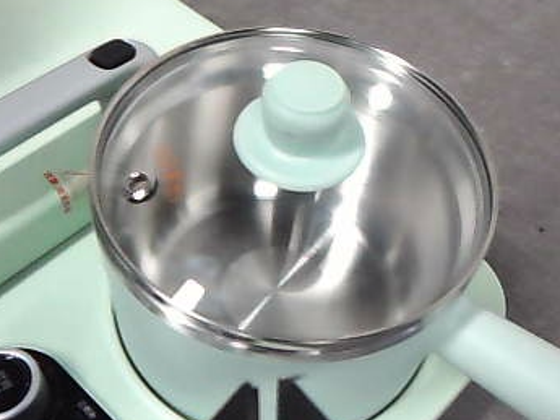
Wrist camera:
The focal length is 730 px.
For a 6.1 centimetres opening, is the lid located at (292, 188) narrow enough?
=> nope
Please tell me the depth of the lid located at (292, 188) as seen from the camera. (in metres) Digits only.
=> 0.258
